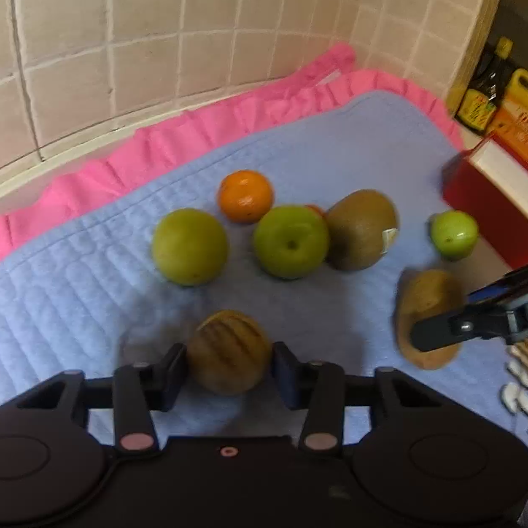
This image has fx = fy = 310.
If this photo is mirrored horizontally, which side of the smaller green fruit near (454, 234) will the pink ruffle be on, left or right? Right.
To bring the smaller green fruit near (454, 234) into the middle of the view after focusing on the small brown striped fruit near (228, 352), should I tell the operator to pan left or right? Right.
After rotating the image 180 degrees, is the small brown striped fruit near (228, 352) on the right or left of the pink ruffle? Left.
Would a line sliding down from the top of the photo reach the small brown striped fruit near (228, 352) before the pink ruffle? No.
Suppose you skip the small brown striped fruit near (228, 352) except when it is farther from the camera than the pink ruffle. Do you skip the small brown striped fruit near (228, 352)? Yes.
